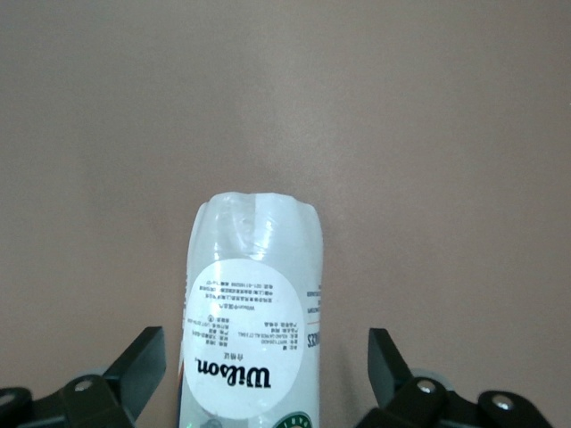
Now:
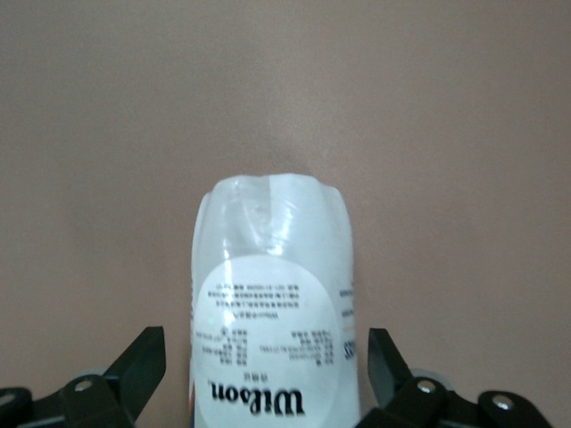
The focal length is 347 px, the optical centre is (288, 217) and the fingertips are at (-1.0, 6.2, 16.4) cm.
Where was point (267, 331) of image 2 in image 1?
[245, 320]
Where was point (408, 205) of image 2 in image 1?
[377, 222]
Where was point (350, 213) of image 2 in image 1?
[323, 227]
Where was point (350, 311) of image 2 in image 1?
[315, 308]
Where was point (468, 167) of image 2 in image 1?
[432, 192]
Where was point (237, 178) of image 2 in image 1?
[229, 194]
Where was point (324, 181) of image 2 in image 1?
[303, 198]
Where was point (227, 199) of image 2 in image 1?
[220, 211]
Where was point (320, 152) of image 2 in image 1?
[305, 170]
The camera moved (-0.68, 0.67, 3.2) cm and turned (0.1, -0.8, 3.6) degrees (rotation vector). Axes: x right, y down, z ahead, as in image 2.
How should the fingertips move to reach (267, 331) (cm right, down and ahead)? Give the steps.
In image 1: (245, 320)
Lens distortion: small
Without the rotation = (245, 320) rotated by (-0.1, 0.8, -3.6) degrees = (256, 323)
Parallax in x = 256 − 267 = -11 px
Pixels from centre = 256 − 288 = -32 px
Depth = (focal length × move right − pixels from centre × move ahead) / parallax = (347 × (-0.68) − (-32) × 3.2) / (-11) = (-235.96 − (-102.4)) / (-11) = -133.56 / (-11) = 12.1 cm
Right of the camera = (x − centre x) × depth / focal length = (267 − 288) × 12.1 / 347 = -0.7 cm
Down from the camera = (y − centre y) × depth / focal length = (331 − 217) × 12.1 / 347 = 4.0 cm
Offset = (right, down, depth) − fingertips = (-0.7, 4.0, 12.1) − (-1.0, 6.2, 16.4) = (0.3, -2.2, -4.3) cm
Would closing now pinch that exact spot? no
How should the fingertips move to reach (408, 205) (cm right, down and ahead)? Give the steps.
In image 1: (377, 222)
Lens distortion: small
Without the rotation = (377, 222) rotated by (-0.1, 0.8, -3.6) degrees = (382, 217)
Parallax in x = 382 − 408 = -26 px
Pixels from centre = 382 − 288 = 94 px
Depth = (focal length × move right − pixels from centre × move ahead) / parallax = (347 × (-0.68) − 94 × 3.2) / (-26) = (-235.96 − 300.8) / (-26) = -536.76 / (-26) = 20.6 cm
Right of the camera = (x − centre x) × depth / focal length = (408 − 288) × 20.6 / 347 = 7.1 cm
Down from the camera = (y − centre y) × depth / focal length = (205 − 217) × 20.6 / 347 = -0.7 cm
Offset = (right, down, depth) − fingertips = (7.1, -0.7, 20.6) − (-1.0, 6.2, 16.4) = (8.1, -6.9, 4.2) cm
Would closing now pinch that exact spot? no
